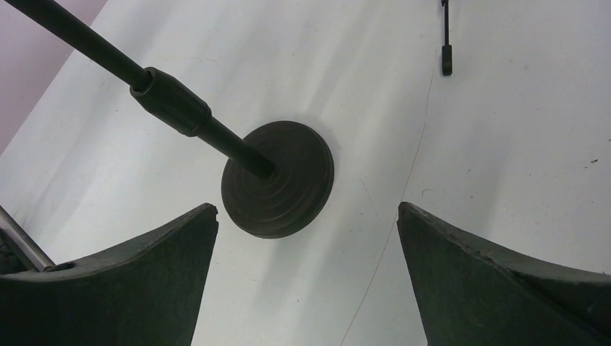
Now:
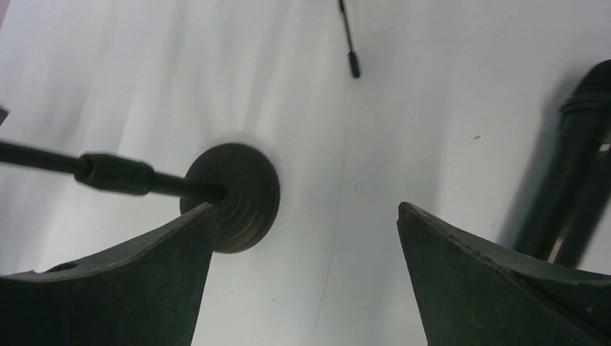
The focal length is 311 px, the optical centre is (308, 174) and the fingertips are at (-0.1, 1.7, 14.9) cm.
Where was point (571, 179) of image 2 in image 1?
out of view
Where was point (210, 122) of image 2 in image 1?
[274, 100]
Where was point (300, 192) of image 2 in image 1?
[355, 187]
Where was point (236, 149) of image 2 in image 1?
[296, 128]
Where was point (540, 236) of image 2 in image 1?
out of view
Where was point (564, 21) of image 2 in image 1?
out of view
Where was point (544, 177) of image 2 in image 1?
out of view
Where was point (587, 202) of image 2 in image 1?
out of view
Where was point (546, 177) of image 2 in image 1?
out of view
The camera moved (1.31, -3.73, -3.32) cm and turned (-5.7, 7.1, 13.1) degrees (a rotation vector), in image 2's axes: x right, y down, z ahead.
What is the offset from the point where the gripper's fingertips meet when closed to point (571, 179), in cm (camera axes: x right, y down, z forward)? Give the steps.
Same point in image 1: out of view, so can't triangulate
Estimated depth ≈ 19.1 cm
Right of the camera ≈ 16.4 cm
Down from the camera ≈ 0.3 cm
From the fingertips = (right, down, depth) - fingertips = (16.4, 0.3, 19.1) - (-0.1, 1.7, 14.9) = (16.5, -1.4, 4.2) cm
Between the fingers? no
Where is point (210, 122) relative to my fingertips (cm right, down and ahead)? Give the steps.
Same point in image 1: (274, 100)
Lens distortion: small
Corrected for the turn = (274, 100) rotated by (5.7, -7.1, -13.1) degrees = (212, 79)
Parallax in y = 79 - 122 = -43 px
Pixels from centre = 79 - 174 = -95 px
Depth = (focal length × move down - pixels from centre × move ahead) / parallax = (311 × (-3.73) - (-95) × (-3.32)) / (-43) = (-1160.03 - 315.4) / (-43) = -1475.43 / (-43) = 34.3 cm
Right of the camera = (x - centre x) × depth / focal length = (210 - 308) × 34.3 / 311 = -10.8 cm
Down from the camera = (y - centre y) × depth / focal length = (122 - 174) × 34.3 / 311 = -5.7 cm
From the fingertips = (right, down, depth) - fingertips = (-10.8, -5.7, 34.3) - (-0.1, 1.7, 14.9) = (-10.7, -7.4, 19.4) cm
Between the fingers? no
